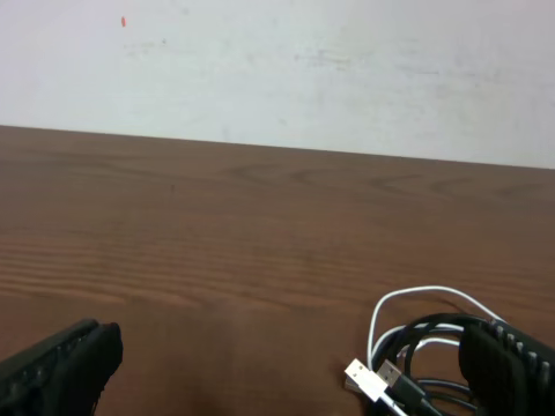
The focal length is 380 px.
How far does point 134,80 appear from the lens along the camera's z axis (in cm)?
53.6

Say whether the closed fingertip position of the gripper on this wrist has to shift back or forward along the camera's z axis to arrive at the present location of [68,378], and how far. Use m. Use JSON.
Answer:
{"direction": "back", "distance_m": 0.017}

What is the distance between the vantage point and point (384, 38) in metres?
0.507

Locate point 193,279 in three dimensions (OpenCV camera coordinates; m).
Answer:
(-0.075, 0.064, 0.341)

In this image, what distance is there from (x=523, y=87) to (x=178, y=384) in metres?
0.599

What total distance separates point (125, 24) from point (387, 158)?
0.423 metres

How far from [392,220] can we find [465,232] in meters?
0.088

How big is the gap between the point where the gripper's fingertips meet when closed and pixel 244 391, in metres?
0.184

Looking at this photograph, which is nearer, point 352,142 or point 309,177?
point 309,177

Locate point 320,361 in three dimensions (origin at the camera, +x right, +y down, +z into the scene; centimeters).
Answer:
(3.3, 11.4, 27.8)

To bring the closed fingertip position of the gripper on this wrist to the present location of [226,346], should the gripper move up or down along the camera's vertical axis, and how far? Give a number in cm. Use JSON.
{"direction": "down", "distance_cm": 7.0}

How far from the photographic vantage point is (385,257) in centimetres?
38.8

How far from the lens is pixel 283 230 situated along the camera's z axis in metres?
0.415

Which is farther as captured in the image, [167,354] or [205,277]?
[205,277]

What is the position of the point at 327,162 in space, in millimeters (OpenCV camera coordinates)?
(77, -69, 569)

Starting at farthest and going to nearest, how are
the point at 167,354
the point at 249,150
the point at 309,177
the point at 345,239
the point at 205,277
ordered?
the point at 249,150 → the point at 309,177 → the point at 345,239 → the point at 205,277 → the point at 167,354

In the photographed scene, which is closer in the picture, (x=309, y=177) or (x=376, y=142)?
(x=309, y=177)

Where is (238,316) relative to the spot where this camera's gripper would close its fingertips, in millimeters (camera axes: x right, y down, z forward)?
(-34, 55, 214)

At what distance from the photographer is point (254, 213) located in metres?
0.438

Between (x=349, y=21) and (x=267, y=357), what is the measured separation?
0.434 m

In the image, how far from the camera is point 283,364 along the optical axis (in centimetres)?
27.3

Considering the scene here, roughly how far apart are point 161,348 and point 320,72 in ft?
1.360

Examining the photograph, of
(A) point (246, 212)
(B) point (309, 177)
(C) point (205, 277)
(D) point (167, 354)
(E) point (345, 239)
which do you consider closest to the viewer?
(D) point (167, 354)

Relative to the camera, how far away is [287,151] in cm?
58.9

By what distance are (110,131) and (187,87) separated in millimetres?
141

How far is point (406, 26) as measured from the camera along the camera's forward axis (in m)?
0.499

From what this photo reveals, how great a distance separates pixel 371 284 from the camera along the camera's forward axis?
35.1 centimetres
